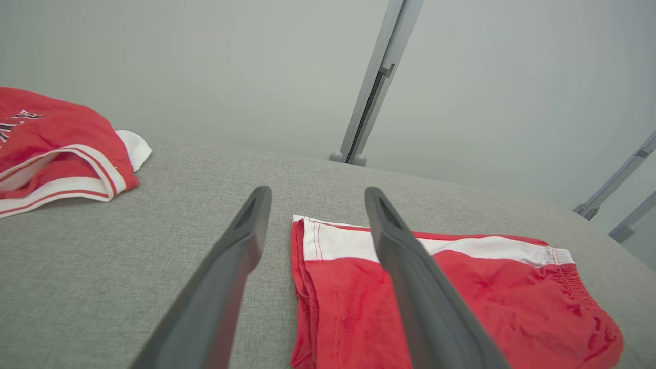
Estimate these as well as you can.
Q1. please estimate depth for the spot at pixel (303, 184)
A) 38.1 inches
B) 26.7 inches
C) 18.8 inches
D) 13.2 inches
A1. D

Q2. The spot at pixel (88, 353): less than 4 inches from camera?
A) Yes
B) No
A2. B

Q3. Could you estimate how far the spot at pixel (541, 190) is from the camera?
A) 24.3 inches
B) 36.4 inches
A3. B

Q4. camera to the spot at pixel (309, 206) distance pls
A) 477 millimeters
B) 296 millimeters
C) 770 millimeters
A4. B

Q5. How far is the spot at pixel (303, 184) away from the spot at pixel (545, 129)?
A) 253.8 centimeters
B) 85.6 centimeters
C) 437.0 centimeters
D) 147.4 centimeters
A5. B

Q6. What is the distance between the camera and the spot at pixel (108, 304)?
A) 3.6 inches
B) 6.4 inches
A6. B

